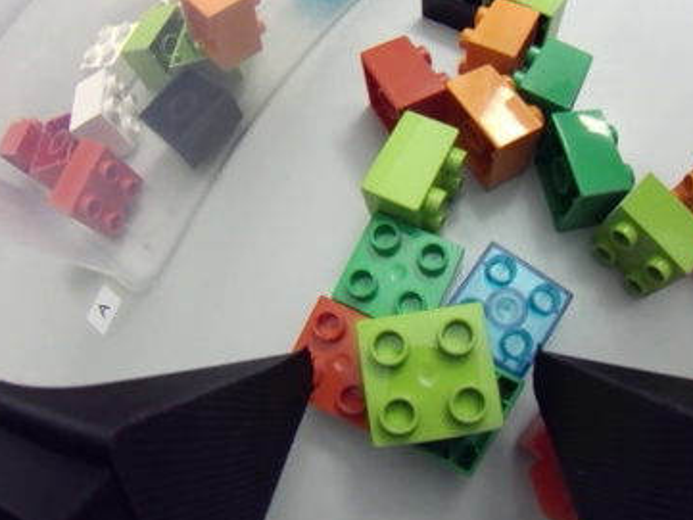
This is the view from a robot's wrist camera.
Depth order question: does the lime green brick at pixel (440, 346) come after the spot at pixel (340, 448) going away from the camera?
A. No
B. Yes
A.
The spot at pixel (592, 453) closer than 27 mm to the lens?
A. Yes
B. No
B.
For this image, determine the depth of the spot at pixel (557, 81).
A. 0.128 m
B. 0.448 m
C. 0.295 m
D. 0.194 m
A.
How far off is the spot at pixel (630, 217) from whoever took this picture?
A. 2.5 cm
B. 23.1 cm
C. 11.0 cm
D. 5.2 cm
C.
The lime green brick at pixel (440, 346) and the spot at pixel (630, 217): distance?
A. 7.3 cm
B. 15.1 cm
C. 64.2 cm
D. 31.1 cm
A.
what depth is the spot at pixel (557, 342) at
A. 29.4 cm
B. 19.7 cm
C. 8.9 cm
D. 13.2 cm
D.
